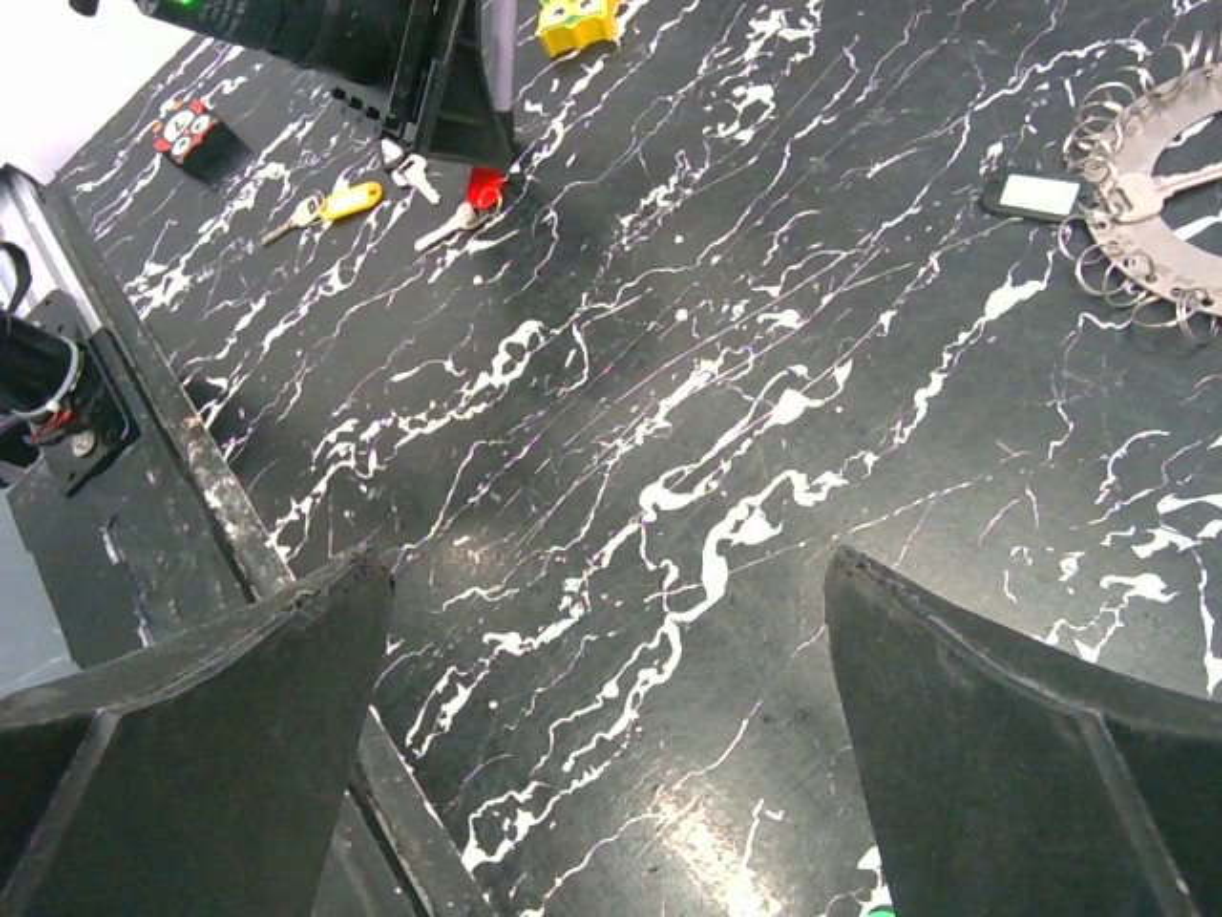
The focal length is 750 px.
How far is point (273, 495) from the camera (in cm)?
45.4
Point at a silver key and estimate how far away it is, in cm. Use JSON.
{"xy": [308, 211], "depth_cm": 53.6}
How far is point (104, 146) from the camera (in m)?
0.674
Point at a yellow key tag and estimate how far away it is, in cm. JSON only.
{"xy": [358, 199], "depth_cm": 51.6}
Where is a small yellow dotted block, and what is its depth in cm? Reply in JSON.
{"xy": [583, 29], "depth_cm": 48.7}
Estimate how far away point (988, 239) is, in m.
0.353
